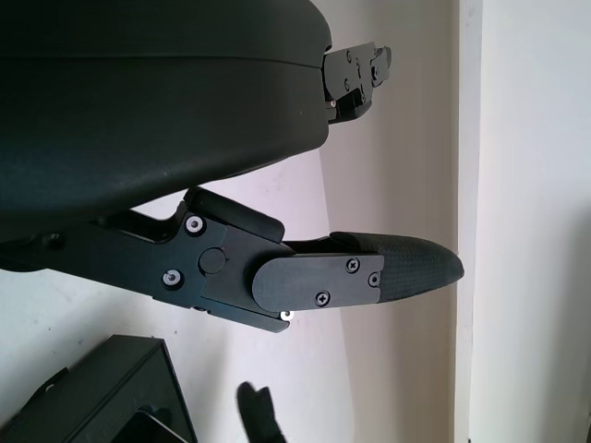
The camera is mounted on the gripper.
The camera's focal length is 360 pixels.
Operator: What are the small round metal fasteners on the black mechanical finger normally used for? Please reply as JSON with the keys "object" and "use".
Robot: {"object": "screws", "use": "holding parts together"}
Operator: Compute the norm of the vector from the point at (x=75, y=384) to the box @ (x=111, y=392). Measure in cm.
Robot: 2 cm
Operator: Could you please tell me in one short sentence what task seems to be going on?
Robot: No clear task can be made out, as the robot hand doesn't appear to be holding anything.
Operator: From where the camera is, is the point at (x=138, y=393) the more distant one compared to the point at (x=458, y=372)? True or false?
Robot: false
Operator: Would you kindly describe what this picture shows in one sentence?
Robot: A black robotic hand with jointed, screwed-together fingers is seen up close against pale surfaces, with a dark boxy object in the lower left corner and another dark shape near the bottom edge.
Operator: Camera-to-box @ (x=111, y=392) range, in cm?
Robot: 14 cm
